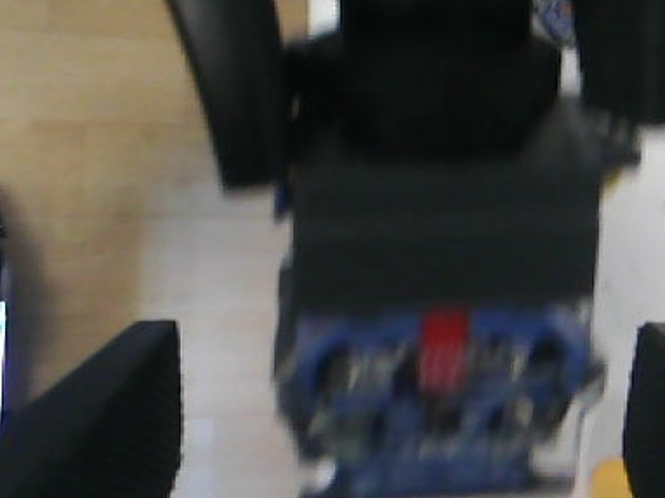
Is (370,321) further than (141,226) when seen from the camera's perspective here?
No

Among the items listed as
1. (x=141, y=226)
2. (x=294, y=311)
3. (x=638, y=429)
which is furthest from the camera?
(x=141, y=226)

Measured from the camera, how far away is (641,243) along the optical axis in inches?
15.57

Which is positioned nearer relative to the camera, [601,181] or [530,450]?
[601,181]

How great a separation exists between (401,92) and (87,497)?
0.211 ft

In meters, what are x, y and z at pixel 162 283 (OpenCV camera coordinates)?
(-0.201, 0.040, 1.050)

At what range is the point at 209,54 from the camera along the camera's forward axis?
11.8 cm

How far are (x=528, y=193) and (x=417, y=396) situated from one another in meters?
0.04

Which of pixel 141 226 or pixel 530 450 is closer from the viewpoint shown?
pixel 530 450

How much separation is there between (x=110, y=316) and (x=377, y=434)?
92.9 cm

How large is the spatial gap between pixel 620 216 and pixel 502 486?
0.908 feet

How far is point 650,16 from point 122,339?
3.26 inches

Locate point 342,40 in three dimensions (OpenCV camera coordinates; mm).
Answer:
(1, -31, 125)

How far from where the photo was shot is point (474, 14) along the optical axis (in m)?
0.12

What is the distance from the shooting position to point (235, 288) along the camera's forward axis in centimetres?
106.9

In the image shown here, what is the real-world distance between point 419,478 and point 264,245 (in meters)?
0.95

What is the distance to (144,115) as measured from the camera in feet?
3.54

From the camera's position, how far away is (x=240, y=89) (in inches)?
4.77

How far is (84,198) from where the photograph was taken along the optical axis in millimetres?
1043

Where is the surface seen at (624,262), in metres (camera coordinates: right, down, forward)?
(0.136, 0.007, 0.391)

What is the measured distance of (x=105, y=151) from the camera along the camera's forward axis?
1058mm

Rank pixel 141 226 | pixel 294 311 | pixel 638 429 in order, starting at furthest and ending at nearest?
pixel 141 226 → pixel 294 311 → pixel 638 429

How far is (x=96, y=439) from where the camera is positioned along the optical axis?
0.09m
